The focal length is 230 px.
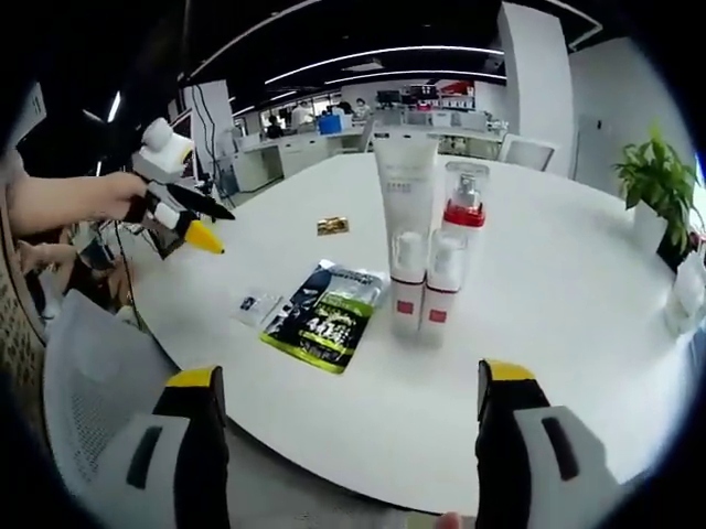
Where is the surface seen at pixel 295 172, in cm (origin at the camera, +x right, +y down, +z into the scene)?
(-74.5, -123.5, 288.7)

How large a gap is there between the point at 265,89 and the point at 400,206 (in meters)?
5.78

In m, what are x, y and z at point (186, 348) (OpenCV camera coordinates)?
(-0.231, 0.119, 0.252)

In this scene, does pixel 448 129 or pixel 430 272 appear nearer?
pixel 430 272

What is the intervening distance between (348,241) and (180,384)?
364mm

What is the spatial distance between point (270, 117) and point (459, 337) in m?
5.66

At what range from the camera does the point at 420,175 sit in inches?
7.47

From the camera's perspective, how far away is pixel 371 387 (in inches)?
7.76

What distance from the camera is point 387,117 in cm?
342.5

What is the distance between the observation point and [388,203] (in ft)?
0.71

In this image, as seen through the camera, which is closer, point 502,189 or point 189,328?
point 189,328

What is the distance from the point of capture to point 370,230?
1.441 feet

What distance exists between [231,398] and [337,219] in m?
0.40

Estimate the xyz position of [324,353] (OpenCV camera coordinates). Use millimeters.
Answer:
(-27, 94, 234)

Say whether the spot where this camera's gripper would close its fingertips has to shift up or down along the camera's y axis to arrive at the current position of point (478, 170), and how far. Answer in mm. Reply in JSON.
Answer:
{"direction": "up", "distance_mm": 135}

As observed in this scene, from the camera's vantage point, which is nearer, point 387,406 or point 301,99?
point 387,406

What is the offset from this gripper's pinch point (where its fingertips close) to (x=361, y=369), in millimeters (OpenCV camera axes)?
(-1, 50, 87)

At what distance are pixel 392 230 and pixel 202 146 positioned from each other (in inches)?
175.56

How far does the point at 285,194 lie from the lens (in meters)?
0.72

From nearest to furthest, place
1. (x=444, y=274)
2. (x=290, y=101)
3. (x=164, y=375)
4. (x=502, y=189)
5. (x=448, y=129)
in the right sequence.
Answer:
1. (x=444, y=274)
2. (x=164, y=375)
3. (x=502, y=189)
4. (x=448, y=129)
5. (x=290, y=101)

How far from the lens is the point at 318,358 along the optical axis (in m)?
0.23

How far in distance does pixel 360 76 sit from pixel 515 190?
5.46m

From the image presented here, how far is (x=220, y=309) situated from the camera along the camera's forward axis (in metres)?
0.31

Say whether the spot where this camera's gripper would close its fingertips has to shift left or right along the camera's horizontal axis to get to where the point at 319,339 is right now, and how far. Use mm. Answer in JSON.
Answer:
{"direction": "left", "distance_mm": 46}

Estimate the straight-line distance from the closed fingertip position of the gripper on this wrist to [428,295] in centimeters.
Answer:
8.4

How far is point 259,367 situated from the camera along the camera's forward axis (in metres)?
0.23

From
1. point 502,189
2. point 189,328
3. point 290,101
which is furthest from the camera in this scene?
point 290,101
